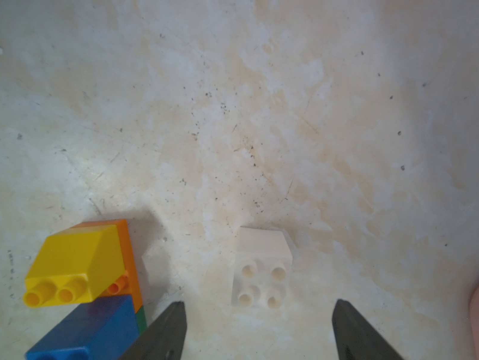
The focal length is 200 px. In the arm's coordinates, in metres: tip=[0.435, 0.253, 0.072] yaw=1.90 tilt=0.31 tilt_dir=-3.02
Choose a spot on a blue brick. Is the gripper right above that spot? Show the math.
Blue brick: pixel (96, 333)
Spot straight below the gripper: (260, 279)
Offset right in the picture ≈ -0.096 m
Offset up in the picture ≈ -0.033 m
Picture right, in the arm's axes = (cos(yaw), sin(yaw)) = (cos(1.90), sin(1.90)) = (-0.323, 0.946)
Picture up, in the arm's axes = (-sin(yaw), cos(yaw)) = (-0.946, -0.323)
Move = offset right × picture right + offset up × picture up = -0.096 × (-0.323, 0.946) + (-0.033) × (-0.946, -0.323) = (0.062, -0.080) m
Target = tip + move = (0.435, 0.253) + (0.062, -0.080) = (0.497, 0.173) m
Length of the move = √(0.062² + (-0.080)²) = 0.101 m
Lined up (within 0.02 m)? 0.101 ≥ 0.02, so no
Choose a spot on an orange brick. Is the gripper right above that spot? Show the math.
Orange brick: pixel (126, 285)
Spot straight below the gripper: (260, 279)
Offset right in the picture ≈ -0.092 m
Offset up in the picture ≈ -0.021 m
Picture right, in the arm's axes = (cos(yaw), sin(yaw)) = (cos(1.90), sin(1.90)) = (-0.323, 0.946)
Picture up, in the arm's axes = (-sin(yaw), cos(yaw)) = (-0.946, -0.323)
Move = offset right × picture right + offset up × picture up = -0.092 × (-0.323, 0.946) + (-0.021) × (-0.946, -0.323) = (0.050, -0.080) m
Target = tip + move = (0.435, 0.253) + (0.050, -0.080) = (0.485, 0.173) m
Length of the move = √(0.050² + (-0.080)²) = 0.094 m
Lined up (within 0.02 m)? 0.094 ≥ 0.02, so no
